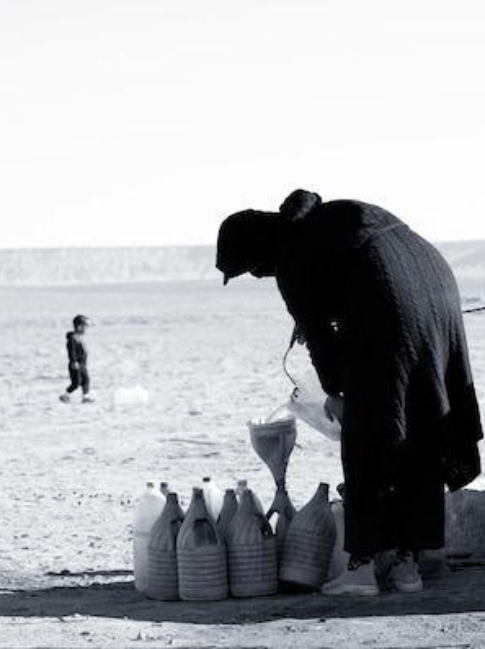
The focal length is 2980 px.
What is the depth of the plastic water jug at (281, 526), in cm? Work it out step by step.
Edge pixels: (284, 486), (279, 559)
True size: about 30.5 cm
Size in pixels = sqrt((284 - 279)^2 + (559 - 486)^2) = 73 px
Distance from the camera = focal length * true size / size in pixels = 2980 * 30.5 / 73 = 1245.1 cm
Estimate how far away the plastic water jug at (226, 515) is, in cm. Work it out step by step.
Edge pixels: (234, 489), (221, 538)
True size: about 20.4 cm
Size in pixels = sqrt((234 - 221)^2 + (538 - 489)^2) = 51 px
Distance from the camera = focal length * true size / size in pixels = 2980 * 20.4 / 51 = 1192.0 cm
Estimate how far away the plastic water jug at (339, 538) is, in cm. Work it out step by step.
Edge pixels: (339, 497), (337, 577)
True size: about 32.7 cm
Size in pixels = sqrt((339 - 337)^2 + (577 - 497)^2) = 80 px
Distance from the camera = focal length * true size / size in pixels = 2980 * 32.7 / 80 = 1218.1 cm
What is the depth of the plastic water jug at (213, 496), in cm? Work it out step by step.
Edge pixels: (204, 477), (217, 521)
True size: about 19.3 cm
Size in pixels = sqrt((217 - 204)^2 + (521 - 477)^2) = 46 px
Distance from the camera = focal length * true size / size in pixels = 2980 * 19.3 / 46 = 1250.3 cm
